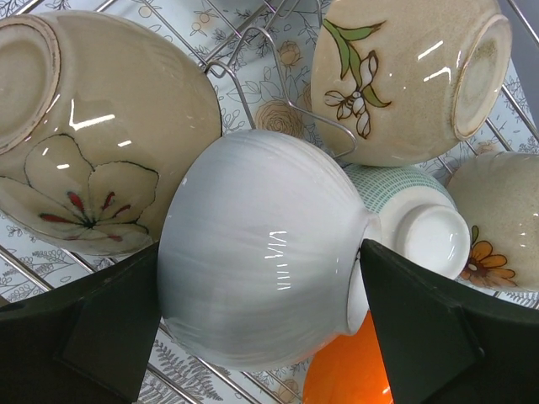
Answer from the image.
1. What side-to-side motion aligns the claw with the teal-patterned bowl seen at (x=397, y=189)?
Right 7.9 centimeters.
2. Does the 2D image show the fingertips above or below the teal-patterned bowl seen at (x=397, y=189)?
Below.
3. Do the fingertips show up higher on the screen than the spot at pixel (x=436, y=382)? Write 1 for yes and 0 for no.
1.
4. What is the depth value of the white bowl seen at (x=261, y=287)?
10.8 centimeters.
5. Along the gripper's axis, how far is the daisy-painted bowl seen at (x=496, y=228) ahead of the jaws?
5.2 centimeters.
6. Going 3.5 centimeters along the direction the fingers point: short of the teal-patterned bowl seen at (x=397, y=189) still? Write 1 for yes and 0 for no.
1
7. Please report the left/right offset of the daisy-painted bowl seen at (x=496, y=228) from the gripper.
Right 15.7 centimeters.
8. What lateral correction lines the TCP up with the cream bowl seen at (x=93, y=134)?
Left 5.8 centimeters.
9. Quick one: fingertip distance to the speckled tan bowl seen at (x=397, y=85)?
9.5 centimeters.
